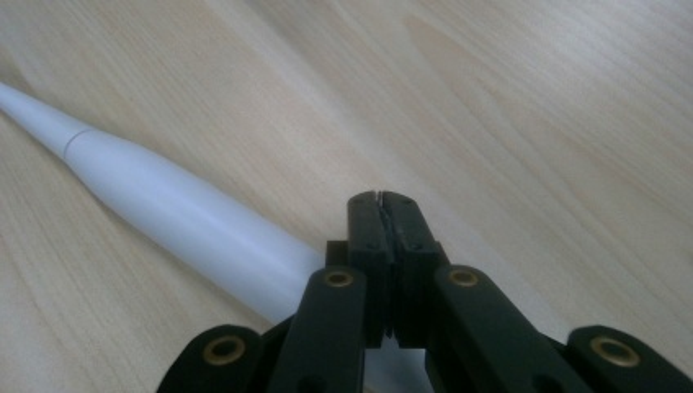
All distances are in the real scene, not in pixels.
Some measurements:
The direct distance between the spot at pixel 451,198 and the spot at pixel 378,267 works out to 2.6 inches.
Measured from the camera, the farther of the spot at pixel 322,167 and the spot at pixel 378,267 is the spot at pixel 322,167.
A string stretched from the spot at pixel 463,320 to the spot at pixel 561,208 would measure 3.9 inches.
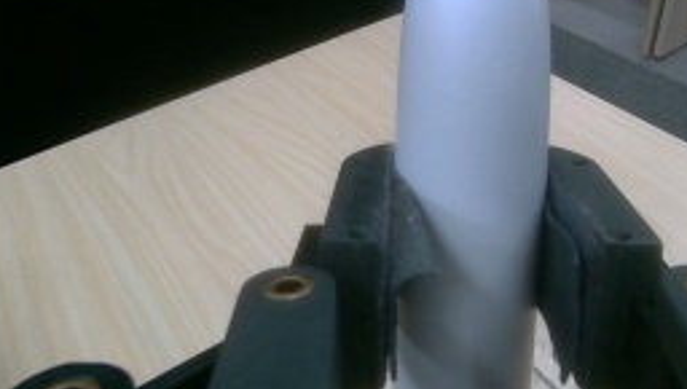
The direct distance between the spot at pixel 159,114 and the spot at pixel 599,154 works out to 15.2 inches.
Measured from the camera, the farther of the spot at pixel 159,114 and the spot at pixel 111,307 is the spot at pixel 159,114.
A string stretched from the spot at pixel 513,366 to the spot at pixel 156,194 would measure 16.2 inches.
